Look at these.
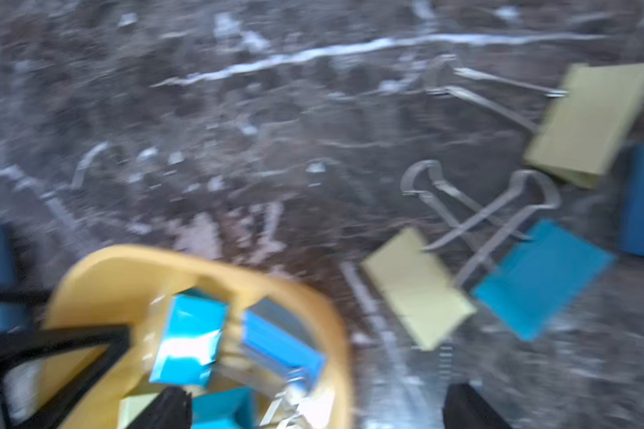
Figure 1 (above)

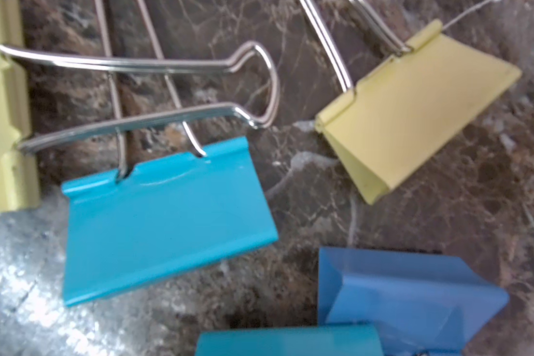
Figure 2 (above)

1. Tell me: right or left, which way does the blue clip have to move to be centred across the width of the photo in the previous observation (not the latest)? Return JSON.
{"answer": "left"}
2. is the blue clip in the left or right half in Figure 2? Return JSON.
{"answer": "left"}
